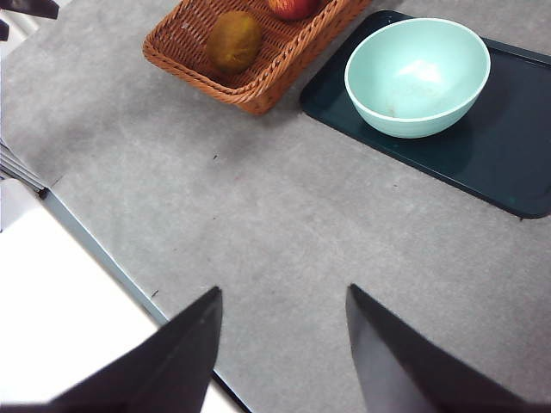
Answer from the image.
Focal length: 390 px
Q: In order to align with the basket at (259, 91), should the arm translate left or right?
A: left
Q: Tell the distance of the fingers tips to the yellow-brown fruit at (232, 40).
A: around 385 mm
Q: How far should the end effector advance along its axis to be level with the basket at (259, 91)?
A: around 289 mm
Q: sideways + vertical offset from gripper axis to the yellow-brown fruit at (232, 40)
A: left by 56 mm and up by 87 mm
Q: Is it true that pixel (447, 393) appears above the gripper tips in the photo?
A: no
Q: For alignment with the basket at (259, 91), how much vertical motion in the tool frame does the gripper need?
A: up by 39 mm
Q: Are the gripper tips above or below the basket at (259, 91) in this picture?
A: below
